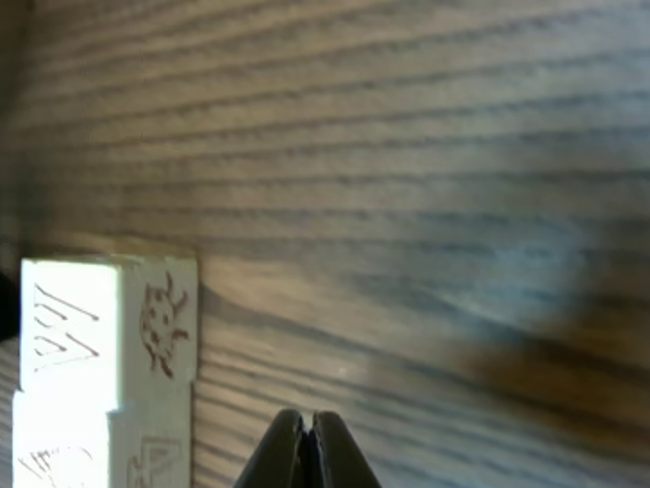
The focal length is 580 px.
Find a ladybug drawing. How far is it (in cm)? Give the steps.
Position in the image: (161, 306)
Endpoints: (161, 289), (168, 376)
Span in the image = √((168 − 161)² + (376 − 289)²) = 87 px
Actual span ≈ 2.1 cm
Distance = focal length × actual span ÷ span in the image = 580 × 2.1 ÷ 87 = 14.0 cm
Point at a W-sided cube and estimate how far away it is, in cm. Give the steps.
Position in the image: (109, 338)
Endpoints: (22, 331), (195, 331)
Span in the image = 195 − 22 = 173 px
Actual span ≈ 3.8 cm
Distance = focal length × actual span ÷ span in the image = 580 × 3.8 ÷ 173 = 12.7 cm
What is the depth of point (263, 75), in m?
0.136
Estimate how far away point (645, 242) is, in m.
0.101
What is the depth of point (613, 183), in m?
0.103
